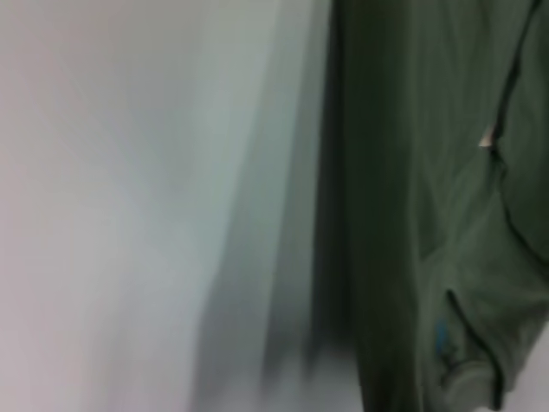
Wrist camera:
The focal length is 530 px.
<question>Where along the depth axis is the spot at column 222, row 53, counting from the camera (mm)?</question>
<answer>169</answer>
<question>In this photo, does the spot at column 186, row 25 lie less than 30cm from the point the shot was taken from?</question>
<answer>yes</answer>
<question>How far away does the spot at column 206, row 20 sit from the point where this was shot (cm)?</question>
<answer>16.0</answer>
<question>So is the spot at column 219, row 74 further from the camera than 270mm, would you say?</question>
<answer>no</answer>
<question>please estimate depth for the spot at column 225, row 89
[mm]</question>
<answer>173</answer>
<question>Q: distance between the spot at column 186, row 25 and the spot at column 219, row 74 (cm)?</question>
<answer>1.9</answer>
